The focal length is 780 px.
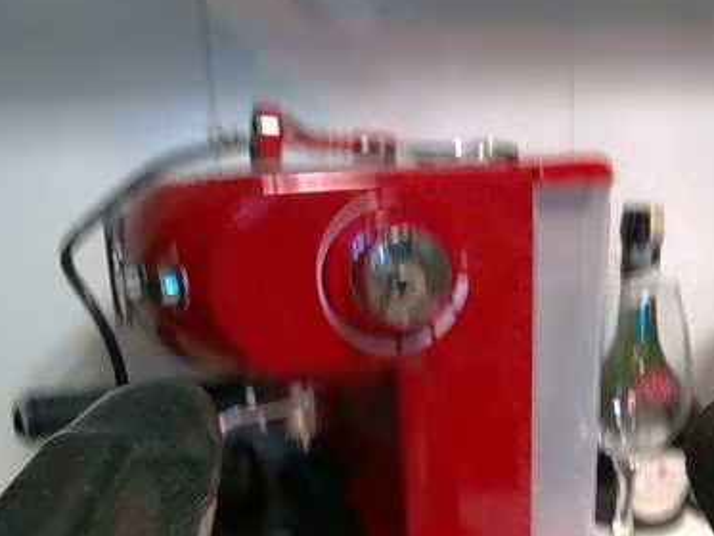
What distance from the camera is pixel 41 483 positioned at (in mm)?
69

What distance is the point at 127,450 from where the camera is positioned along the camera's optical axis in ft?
0.241

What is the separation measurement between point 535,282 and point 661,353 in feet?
0.631

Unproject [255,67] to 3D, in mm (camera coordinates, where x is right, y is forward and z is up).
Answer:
(-69, 554, 137)

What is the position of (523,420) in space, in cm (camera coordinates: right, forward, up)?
(8.5, 39.4, -7.8)

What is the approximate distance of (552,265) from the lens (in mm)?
391

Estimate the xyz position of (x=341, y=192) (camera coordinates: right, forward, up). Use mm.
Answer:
(-7, 356, 33)

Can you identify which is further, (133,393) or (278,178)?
(278,178)

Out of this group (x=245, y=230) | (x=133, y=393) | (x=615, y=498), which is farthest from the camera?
(x=615, y=498)

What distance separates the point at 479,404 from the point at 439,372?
1.14 inches

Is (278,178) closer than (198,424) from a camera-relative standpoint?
No

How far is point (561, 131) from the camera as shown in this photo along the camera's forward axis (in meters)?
0.623

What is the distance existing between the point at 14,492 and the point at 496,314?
0.327 metres

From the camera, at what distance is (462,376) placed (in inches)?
14.98

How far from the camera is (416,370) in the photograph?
0.375 m

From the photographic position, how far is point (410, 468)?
1.273 ft

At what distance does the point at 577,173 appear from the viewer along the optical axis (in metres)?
0.390

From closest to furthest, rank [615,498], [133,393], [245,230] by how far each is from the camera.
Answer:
[133,393] → [245,230] → [615,498]

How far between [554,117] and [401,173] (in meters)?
0.299

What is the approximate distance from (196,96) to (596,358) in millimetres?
318

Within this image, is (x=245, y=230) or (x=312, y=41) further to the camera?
(x=312, y=41)

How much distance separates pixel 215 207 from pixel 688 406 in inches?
14.17

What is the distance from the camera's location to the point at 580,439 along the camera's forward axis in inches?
16.26
